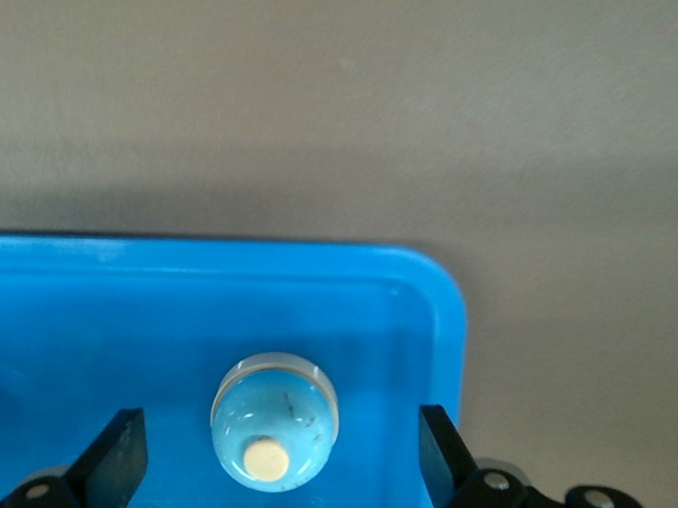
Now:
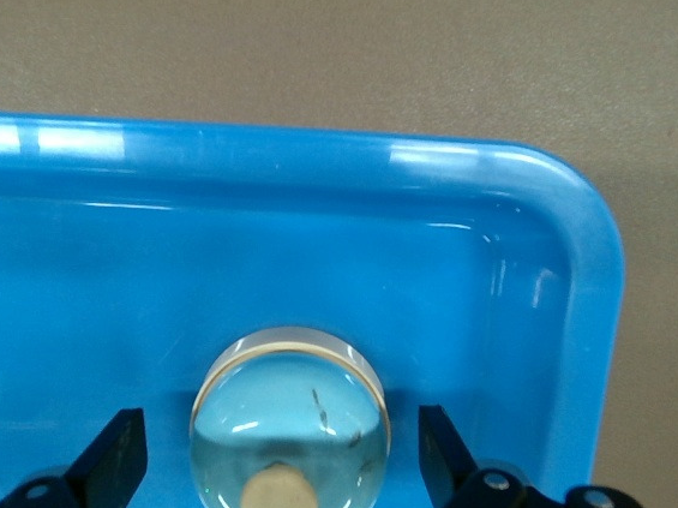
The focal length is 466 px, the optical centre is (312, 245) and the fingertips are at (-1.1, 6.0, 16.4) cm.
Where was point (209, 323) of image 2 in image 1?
[220, 350]
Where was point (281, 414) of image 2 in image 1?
[266, 408]
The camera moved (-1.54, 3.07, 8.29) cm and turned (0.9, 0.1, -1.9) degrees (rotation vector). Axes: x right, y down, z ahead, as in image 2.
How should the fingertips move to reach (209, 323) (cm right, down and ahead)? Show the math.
Same point in image 1: (220, 350)
Lens distortion: small
With the camera's turn undone = (220, 350) rotated by (-0.9, -0.1, 1.9) degrees = (215, 355)
Disparity in y = 355 - 323 = 32 px
Pixels from centre = 355 - 245 = 110 px
Depth = (focal length · move down - pixels from centre · move ahead) / disparity = (466 · 3.07 - 110 · 8.29) / 32 = (1430.62 - 911.9) / 32 = 518.72 / 32 = 16.2 cm
Right of the camera = (x - centre x) · depth / focal length = (209 - 312) · 16.2 / 466 = -3.6 cm
Down from the camera = (y - centre y) · depth / focal length = (323 - 245) · 16.2 / 466 = 2.7 cm
From the fingertips = (right, down, depth) - fingertips = (-3.6, 2.7, 16.2) - (-1.1, 6.0, 16.4) = (-2.5, -3.3, -0.2) cm
Between the fingers? no
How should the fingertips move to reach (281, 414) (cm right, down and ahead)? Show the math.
Same point in image 1: (266, 408)
Lens distortion: small
With the camera's turn undone = (266, 408) rotated by (-0.9, -0.1, 1.9) degrees = (259, 415)
Disparity in x = 259 - 281 = -22 px
Pixels from centre = 259 - 312 = -53 px
Depth = (focal length · move right - pixels from centre · move ahead) / disparity = (466 · (-1.54) - (-53) · 8.29) / (-22) = (-717.64 - (-439.37)) / (-22) = -278.27 / (-22) = 12.6 cm
Right of the camera = (x - centre x) · depth / focal length = (281 - 312) · 12.6 / 466 = -0.8 cm
Down from the camera = (y - centre y) · depth / focal length = (414 - 245) · 12.6 / 466 = 4.6 cm
From the fingertips = (right, down, depth) - fingertips = (-0.8, 4.6, 12.6) - (-1.1, 6.0, 16.4) = (0.3, -1.4, -3.8) cm
Between the fingers? maybe
